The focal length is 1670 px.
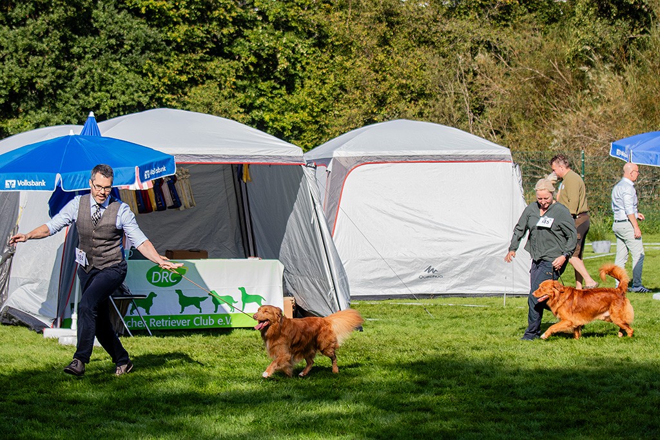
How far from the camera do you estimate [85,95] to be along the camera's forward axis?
52.8 meters

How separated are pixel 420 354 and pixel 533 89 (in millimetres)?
36026

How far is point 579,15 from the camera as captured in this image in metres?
47.4

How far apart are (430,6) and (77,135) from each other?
42.9 m

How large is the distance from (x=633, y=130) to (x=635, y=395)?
30988mm

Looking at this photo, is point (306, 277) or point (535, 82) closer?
point (306, 277)

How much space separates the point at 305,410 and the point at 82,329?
7.29 ft

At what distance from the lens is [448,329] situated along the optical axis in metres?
18.8

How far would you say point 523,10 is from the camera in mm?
60656

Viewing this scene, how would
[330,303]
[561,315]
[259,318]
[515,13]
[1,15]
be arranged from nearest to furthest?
[259,318], [561,315], [330,303], [1,15], [515,13]

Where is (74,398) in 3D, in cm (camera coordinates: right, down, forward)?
(-189, 132, 1235)

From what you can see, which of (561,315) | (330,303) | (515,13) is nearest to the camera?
(561,315)

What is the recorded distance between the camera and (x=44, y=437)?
34.3 ft

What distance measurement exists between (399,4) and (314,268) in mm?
35550

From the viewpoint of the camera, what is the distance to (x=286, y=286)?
2198cm

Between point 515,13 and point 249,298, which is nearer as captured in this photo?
point 249,298

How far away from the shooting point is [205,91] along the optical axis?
55156 millimetres

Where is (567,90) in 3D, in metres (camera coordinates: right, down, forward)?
(7.09, -3.87, 49.94)

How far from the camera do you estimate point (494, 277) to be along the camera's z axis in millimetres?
23922

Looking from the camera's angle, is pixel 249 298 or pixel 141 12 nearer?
pixel 249 298

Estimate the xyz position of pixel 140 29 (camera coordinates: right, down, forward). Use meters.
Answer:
(-6.20, -6.25, 54.84)

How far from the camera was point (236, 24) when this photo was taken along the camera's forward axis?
58.6 meters

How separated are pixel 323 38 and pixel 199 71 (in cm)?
439
